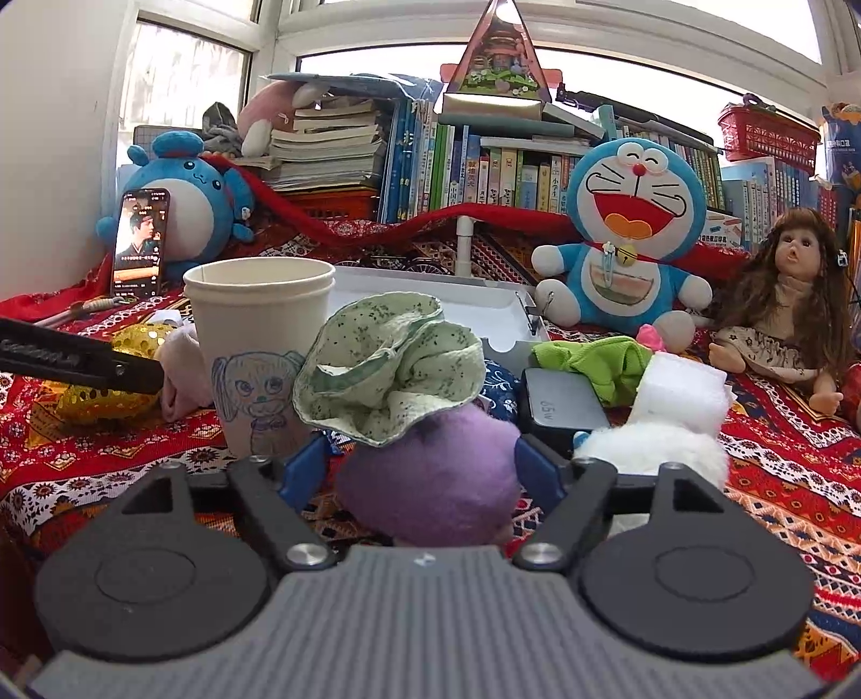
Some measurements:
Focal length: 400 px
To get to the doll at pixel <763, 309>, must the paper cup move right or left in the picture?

Right.

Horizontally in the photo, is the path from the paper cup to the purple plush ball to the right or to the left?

Right.

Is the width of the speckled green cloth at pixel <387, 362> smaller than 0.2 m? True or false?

True.

